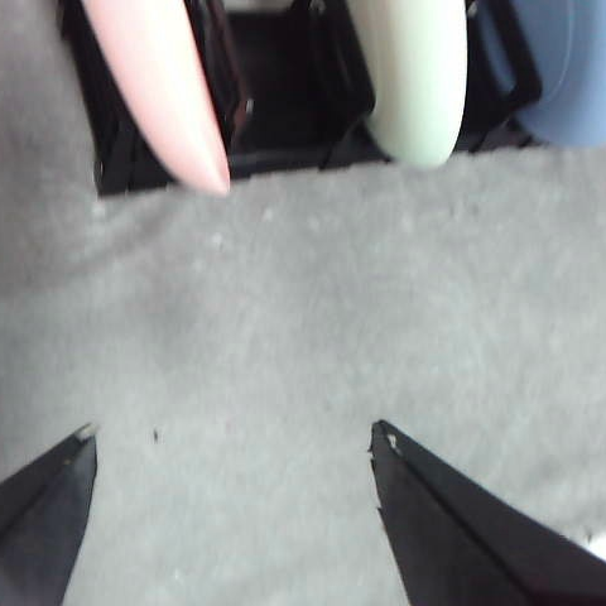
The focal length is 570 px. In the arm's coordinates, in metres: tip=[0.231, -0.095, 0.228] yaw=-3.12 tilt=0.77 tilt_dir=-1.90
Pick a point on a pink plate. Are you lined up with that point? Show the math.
Pink plate: pixel (159, 90)
Spot straight below the gripper: (116, 489)
Gap right in the image ≈ -0.010 m (as if seen from straight overhead; perspective puts the point's pixel right of the landing spot)
Gap up in the image ≈ 0.151 m
Image right, in the arm's axes = (cos(yaw), sin(yaw)) = (cos(-3.12), sin(-3.12)) = (-1.000, -0.022)
Image up, in the arm's axes = (-sin(yaw), cos(yaw)) = (0.022, -1.000)
Move = gap right × image right + gap up × image up = -0.010 × (-1.000, -0.022) + 0.151 × (0.022, -1.000) = (0.013, -0.151) m
Target = tip + move = (0.231, -0.095) + (0.013, -0.151) = (0.244, -0.246) m
Length of the move = √(0.013² + (-0.151)²) = 0.152 m
Lined up (within 0.02 m)? 0.152 ≥ 0.02, so no
